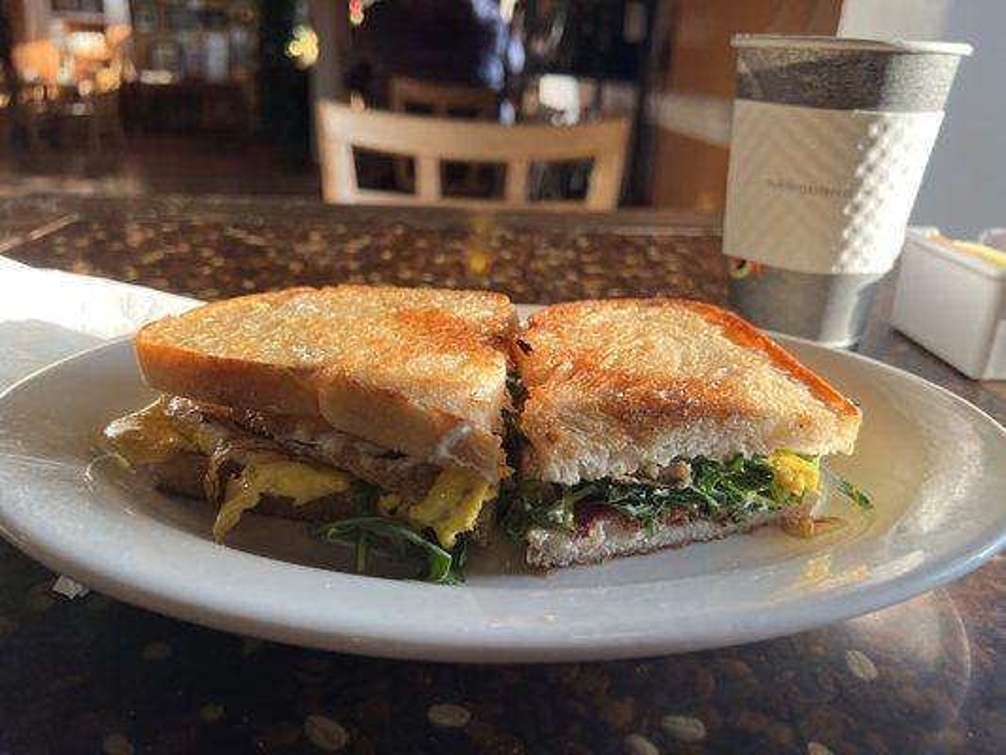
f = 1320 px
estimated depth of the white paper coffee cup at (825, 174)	471 mm.
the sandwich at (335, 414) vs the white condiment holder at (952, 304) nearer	The sandwich.
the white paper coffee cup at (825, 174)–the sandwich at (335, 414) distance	206 mm.
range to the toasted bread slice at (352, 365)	382 mm.
